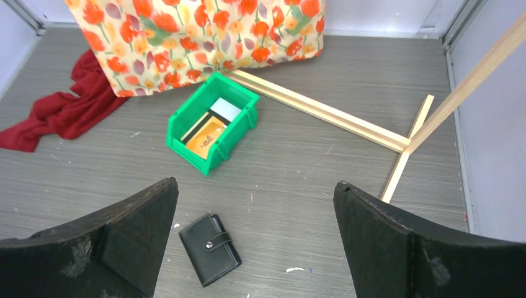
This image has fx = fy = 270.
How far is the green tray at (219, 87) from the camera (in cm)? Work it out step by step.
True span ≈ 18.1 cm
Edges: (183, 157), (242, 87)
Span in pixels = √((242 − 183)² + (157 − 87)²) = 92 px
Depth = focal length × true span ÷ span in pixels = 270 × 18.1 ÷ 92 = 53.1 cm
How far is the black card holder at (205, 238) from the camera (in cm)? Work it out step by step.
True span ≈ 10.5 cm
Edges: (196, 221), (223, 276)
Span in pixels = √((223 − 196)² + (276 − 221)²) = 61 px
Depth = focal length × true span ÷ span in pixels = 270 × 10.5 ÷ 61 = 46.5 cm
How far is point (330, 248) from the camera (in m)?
0.465
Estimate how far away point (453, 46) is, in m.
0.603
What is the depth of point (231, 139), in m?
0.529
